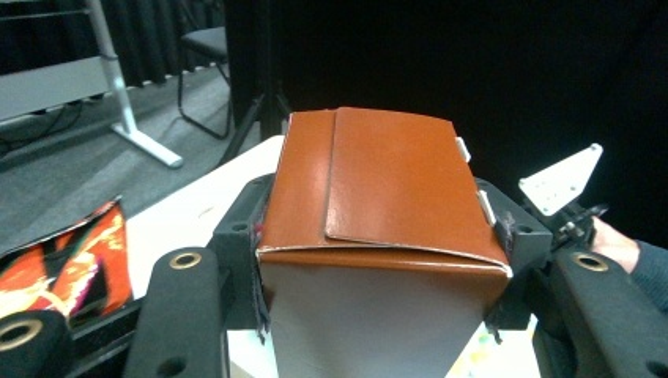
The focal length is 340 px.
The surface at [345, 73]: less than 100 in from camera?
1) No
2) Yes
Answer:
2)
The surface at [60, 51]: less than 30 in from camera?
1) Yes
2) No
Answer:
2)
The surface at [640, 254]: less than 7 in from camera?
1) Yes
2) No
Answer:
2)
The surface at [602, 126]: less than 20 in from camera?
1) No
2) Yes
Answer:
1)
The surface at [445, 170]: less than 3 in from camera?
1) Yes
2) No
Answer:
2)
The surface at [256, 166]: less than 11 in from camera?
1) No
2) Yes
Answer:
1)
